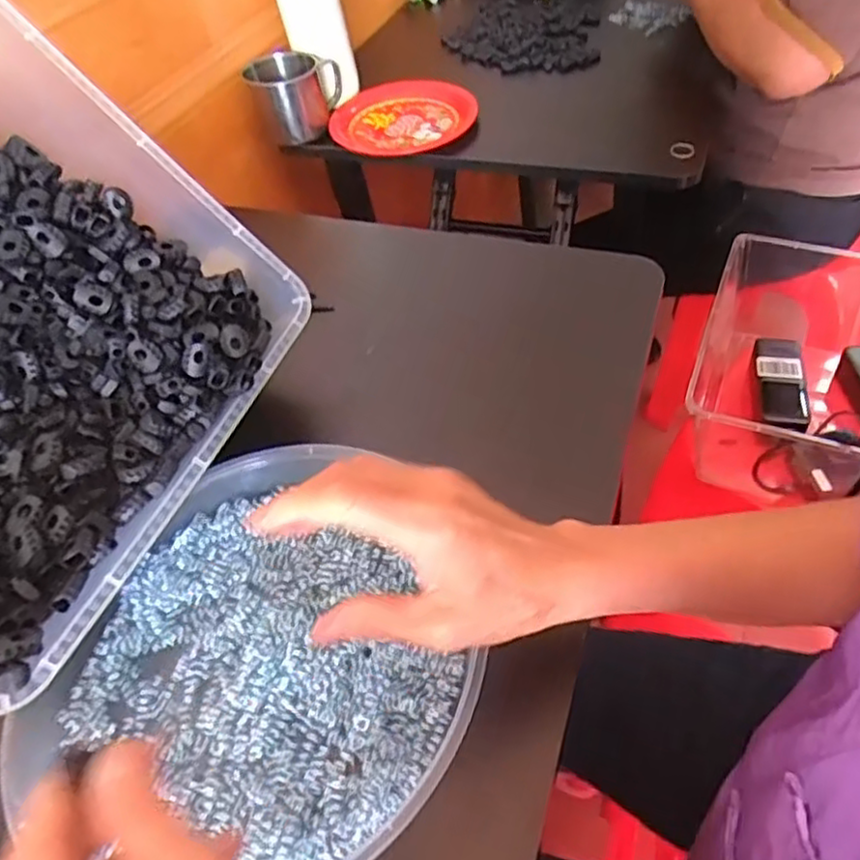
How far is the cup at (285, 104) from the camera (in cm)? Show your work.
Edges: (241, 75), (340, 75)
Actual size ~ 11.4 cm
Size in pixels = 340 - 241 = 99 px
Focal length ~ 680 px
Distance from the camera = focal length * actual size / size in pixels = 680 * 11.4 / 99 = 78.3 cm
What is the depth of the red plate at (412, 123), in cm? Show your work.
Edges: (328, 133), (478, 103)
Actual size ~ 18.0 cm
Size in pixels = sqrt((478 - 328)**2 + (133 - 103)**2) = 153 px
Distance from the camera = focal length * actual size / size in pixels = 680 * 18.0 / 153 = 80.0 cm
